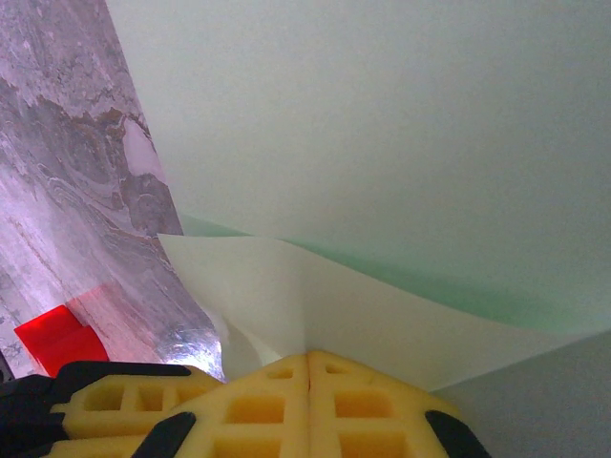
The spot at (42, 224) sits 21.3 centimetres from the camera.
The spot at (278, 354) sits 10.0 centimetres from the camera.
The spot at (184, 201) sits 10.2 centimetres from the camera.
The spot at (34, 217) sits 21.7 centimetres from the camera.
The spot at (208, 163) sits 8.8 centimetres from the camera.
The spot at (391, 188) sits 6.0 centimetres from the camera.
